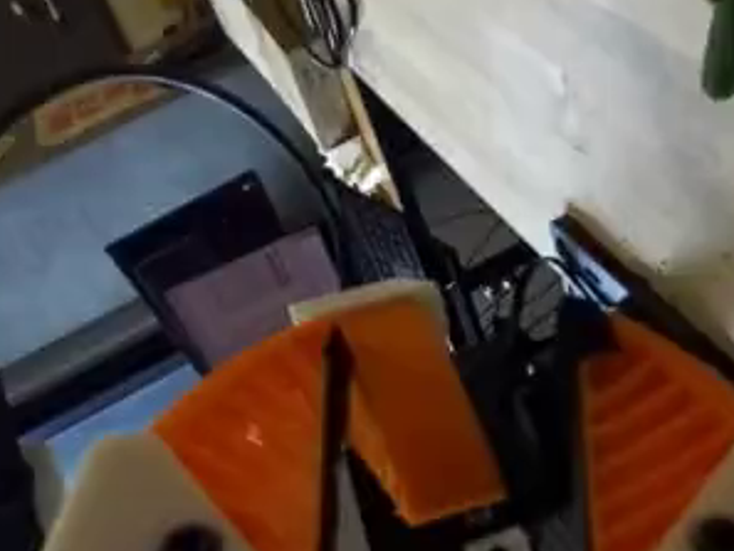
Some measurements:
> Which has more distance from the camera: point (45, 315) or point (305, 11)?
point (45, 315)
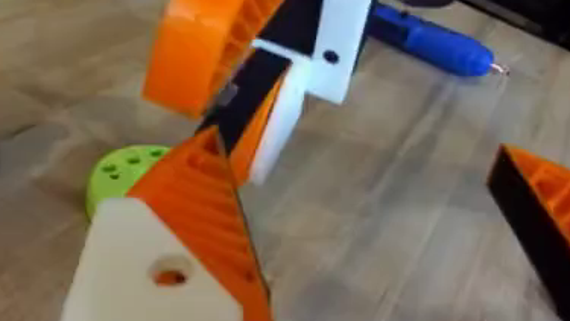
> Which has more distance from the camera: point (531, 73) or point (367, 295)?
point (531, 73)
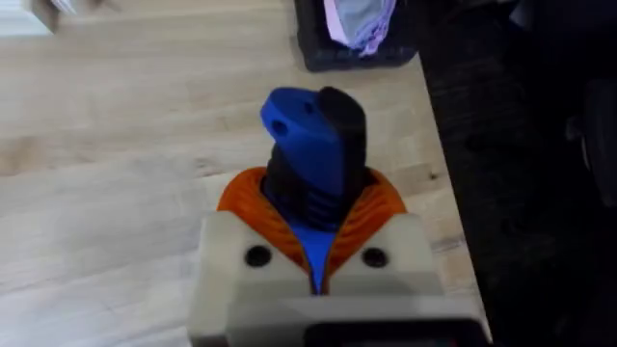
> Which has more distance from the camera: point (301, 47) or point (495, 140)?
point (495, 140)
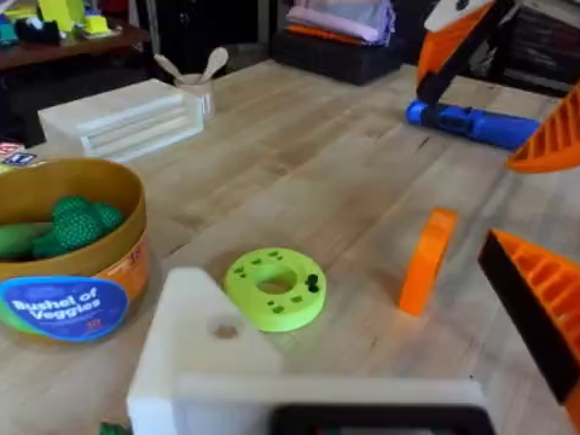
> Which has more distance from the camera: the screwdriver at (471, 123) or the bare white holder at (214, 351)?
the screwdriver
